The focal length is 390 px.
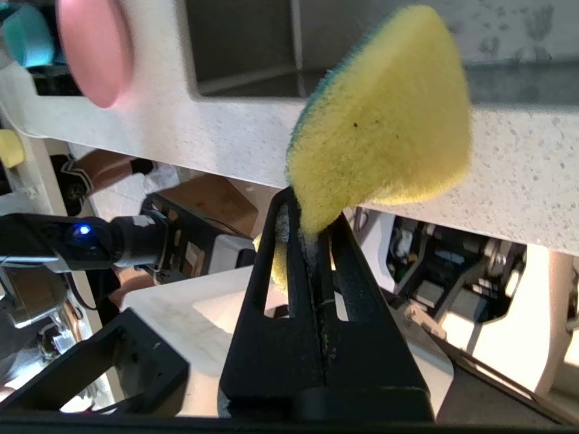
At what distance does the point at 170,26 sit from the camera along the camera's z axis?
49.7cm

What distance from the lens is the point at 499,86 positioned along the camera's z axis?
1.129ft

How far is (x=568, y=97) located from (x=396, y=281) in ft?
3.147

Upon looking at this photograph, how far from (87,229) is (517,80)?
1.886 ft

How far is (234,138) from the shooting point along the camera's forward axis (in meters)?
0.484

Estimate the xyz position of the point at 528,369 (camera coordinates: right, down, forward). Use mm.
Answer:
(606, 390, 1019)

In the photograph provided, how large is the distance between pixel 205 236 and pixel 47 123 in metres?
0.608

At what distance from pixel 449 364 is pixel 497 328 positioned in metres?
0.752

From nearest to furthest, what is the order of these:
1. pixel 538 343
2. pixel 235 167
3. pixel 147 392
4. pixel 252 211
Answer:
pixel 147 392 < pixel 235 167 < pixel 538 343 < pixel 252 211

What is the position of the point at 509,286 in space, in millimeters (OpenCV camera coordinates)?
(566, 178, 1034)

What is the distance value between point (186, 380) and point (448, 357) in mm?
269

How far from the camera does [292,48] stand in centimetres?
63.1

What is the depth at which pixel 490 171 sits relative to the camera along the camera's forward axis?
0.994 ft

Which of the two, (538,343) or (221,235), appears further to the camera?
(538,343)

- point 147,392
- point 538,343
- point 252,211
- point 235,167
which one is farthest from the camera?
point 252,211

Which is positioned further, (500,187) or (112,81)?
(112,81)

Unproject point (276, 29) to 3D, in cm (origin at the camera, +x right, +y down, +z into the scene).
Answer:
(-2.1, -29.2, 60.3)

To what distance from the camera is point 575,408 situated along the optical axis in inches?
42.08

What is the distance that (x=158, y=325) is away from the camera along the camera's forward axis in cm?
32.0

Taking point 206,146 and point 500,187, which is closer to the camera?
point 500,187

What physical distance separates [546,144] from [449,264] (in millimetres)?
819

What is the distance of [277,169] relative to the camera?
17.80 inches

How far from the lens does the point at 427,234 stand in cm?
110.2
